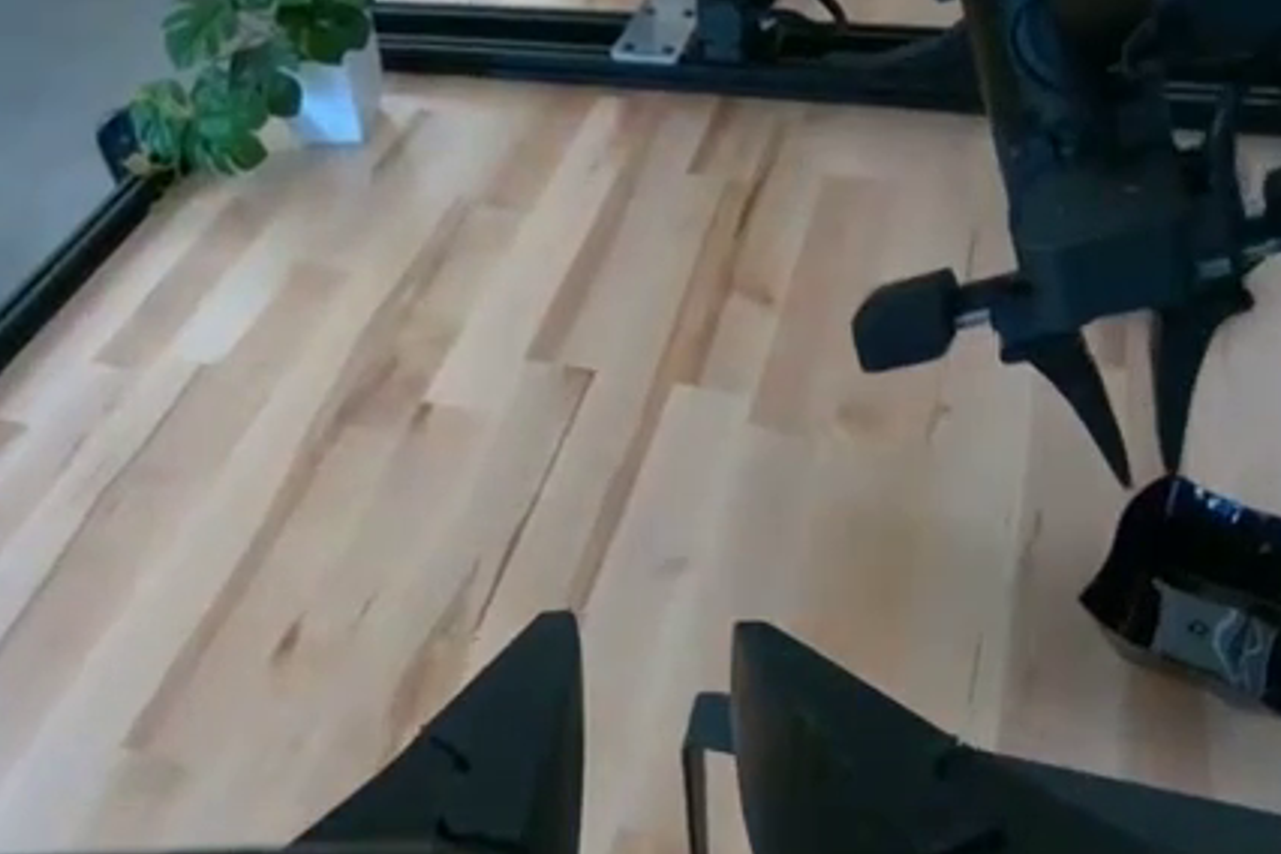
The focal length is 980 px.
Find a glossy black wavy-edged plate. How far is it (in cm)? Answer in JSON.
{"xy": [1225, 596], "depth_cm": 39.9}
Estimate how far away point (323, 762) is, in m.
0.410
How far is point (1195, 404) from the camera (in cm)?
47.3
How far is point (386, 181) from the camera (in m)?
0.673
